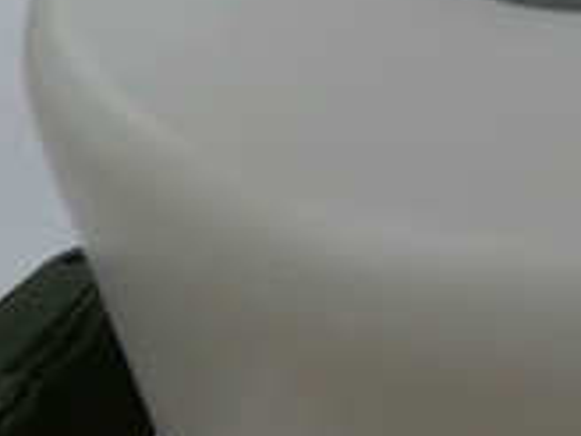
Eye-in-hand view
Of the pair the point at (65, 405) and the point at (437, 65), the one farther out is the point at (65, 405).
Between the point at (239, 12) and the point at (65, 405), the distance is 41mm.
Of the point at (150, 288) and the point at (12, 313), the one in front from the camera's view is the point at (150, 288).
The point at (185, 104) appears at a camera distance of 52mm.
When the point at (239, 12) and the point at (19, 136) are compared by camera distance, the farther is the point at (19, 136).
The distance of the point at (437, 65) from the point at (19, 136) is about 226mm.
